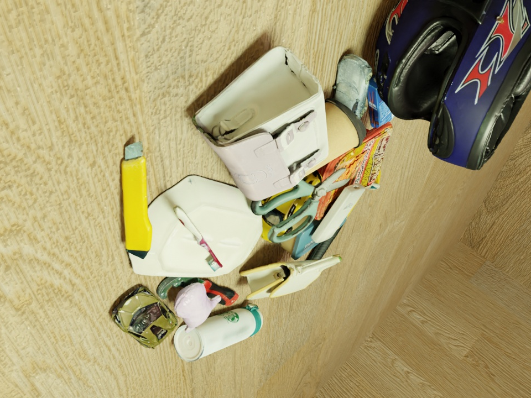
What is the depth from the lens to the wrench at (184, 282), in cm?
89.3
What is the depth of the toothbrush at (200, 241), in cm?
68.5
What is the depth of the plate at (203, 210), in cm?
74.6
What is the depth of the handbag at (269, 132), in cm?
65.6
